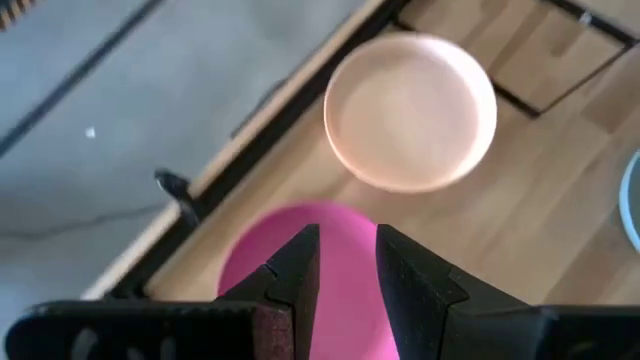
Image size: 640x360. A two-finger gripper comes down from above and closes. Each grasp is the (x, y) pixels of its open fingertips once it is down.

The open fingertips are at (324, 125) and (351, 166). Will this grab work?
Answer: No

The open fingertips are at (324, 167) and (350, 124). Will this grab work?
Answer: No

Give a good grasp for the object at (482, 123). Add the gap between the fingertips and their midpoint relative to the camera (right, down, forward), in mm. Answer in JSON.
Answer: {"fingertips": [[310, 135], [355, 132]], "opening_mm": 53, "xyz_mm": [12, -57, 376]}

